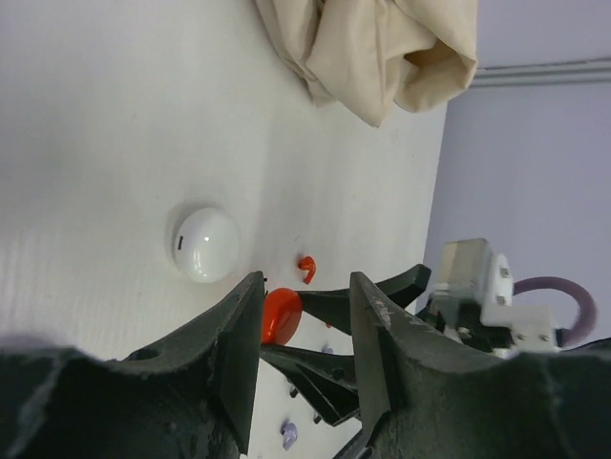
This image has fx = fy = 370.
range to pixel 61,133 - 17.0 centimetres
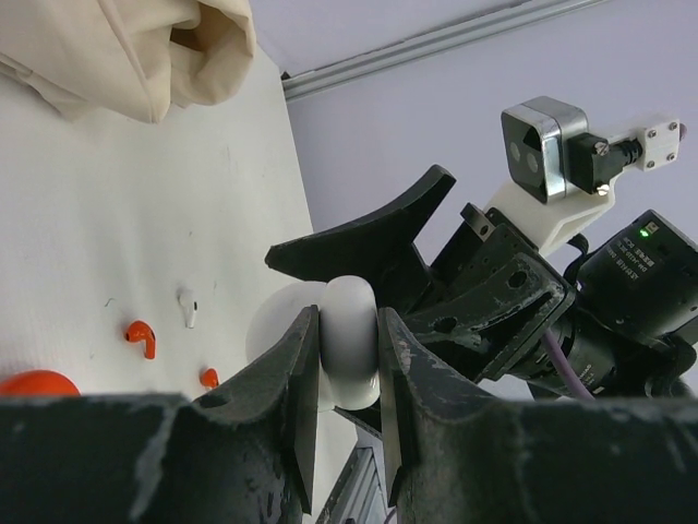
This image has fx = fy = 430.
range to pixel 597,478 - 3.1 centimetres
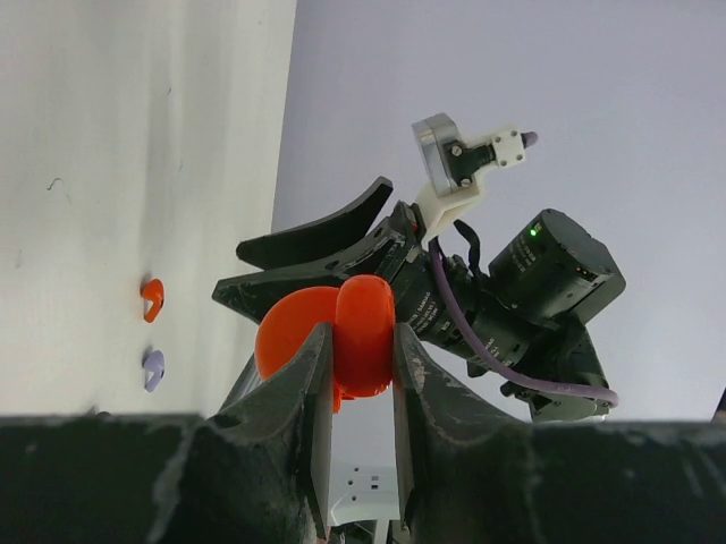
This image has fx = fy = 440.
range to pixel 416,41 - 69.1 centimetres
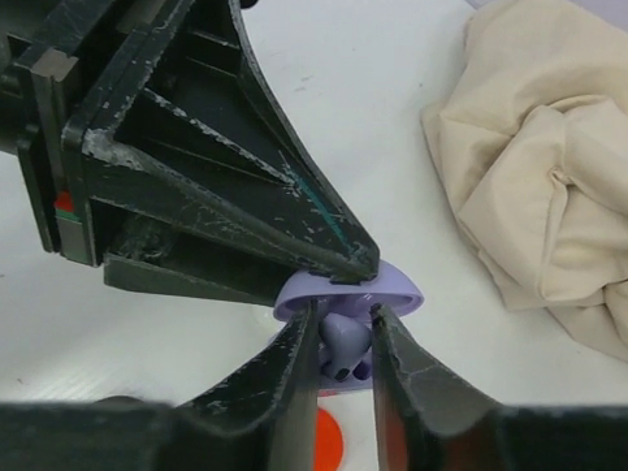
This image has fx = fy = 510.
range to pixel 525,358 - 37.2 centimetres
